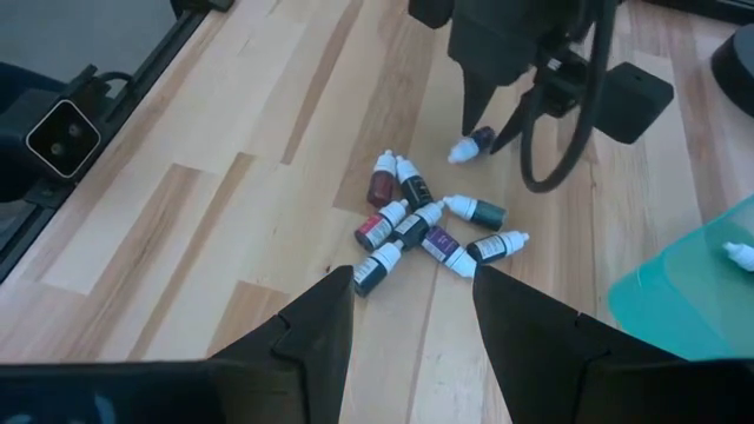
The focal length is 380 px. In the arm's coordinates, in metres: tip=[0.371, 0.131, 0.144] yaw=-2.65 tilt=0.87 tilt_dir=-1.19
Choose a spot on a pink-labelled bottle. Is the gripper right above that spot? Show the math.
Pink-labelled bottle: pixel (383, 176)
Going straight down, the gripper lands at: (363, 359)
Error right in the image ≈ 0.011 m
Error up in the image ≈ 0.131 m
Image right, in the arm's axes = (cos(yaw), sin(yaw)) = (cos(-2.65), sin(-2.65)) = (-0.882, -0.472)
Image up, in the arm's axes = (-sin(yaw), cos(yaw)) = (0.472, -0.882)
Move = error right * image right + error up * image up = 0.011 * (-0.882, -0.472) + 0.131 * (0.472, -0.882) = (0.052, -0.121) m
Target = tip + move = (0.371, 0.131) + (0.052, -0.121) = (0.423, 0.010) m
Length of the move = sqrt(0.052^2 + (-0.121)^2) = 0.132 m
Lined up (within 0.02 m)? 0.132 >= 0.02, so no
